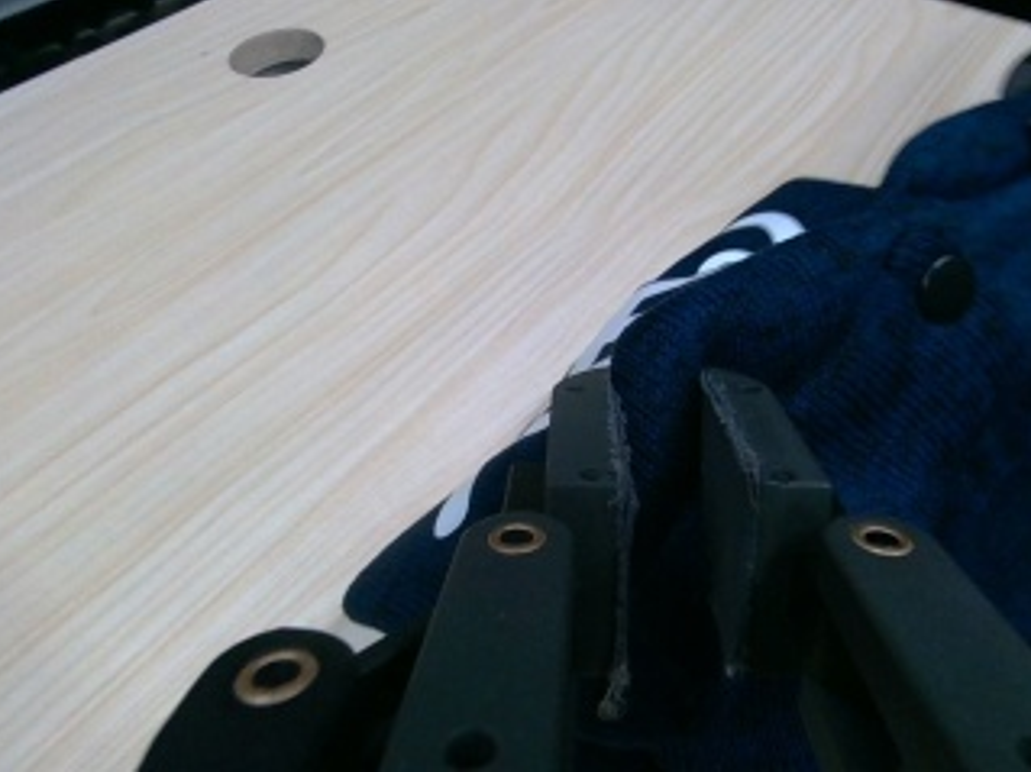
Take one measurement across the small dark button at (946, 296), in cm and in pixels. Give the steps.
True size ~ 1.0 cm
Endpoints: (946, 256), (946, 321)
Apparent size = 321 - 256 = 65 px
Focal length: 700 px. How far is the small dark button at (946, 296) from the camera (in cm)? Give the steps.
Depth = focal length * true size / apparent size = 700 * 1.0 / 65 = 10.8 cm
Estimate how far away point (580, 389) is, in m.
0.096
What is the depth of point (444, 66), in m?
0.357
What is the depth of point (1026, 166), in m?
0.149
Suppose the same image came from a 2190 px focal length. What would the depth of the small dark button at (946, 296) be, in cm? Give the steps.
Depth = focal length * true size / apparent size = 2190 * 1.0 / 65 = 33.7 cm
